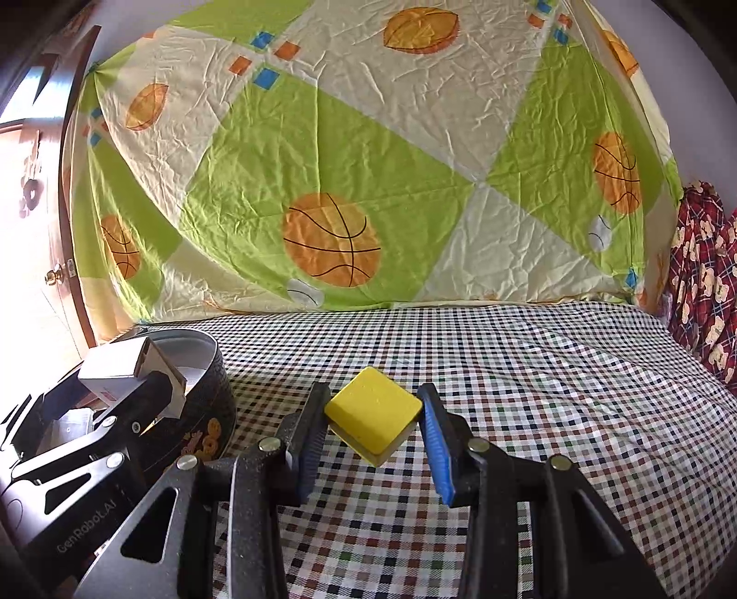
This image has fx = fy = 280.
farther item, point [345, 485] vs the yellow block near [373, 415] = point [345, 485]
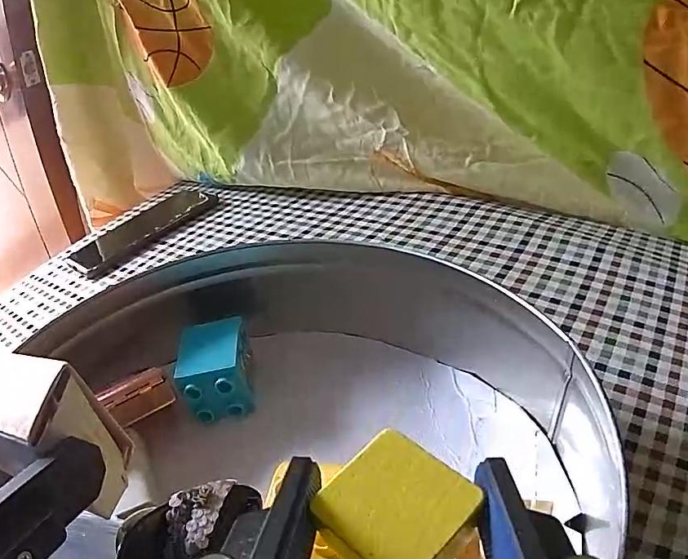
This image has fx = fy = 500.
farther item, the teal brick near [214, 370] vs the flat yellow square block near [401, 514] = the teal brick
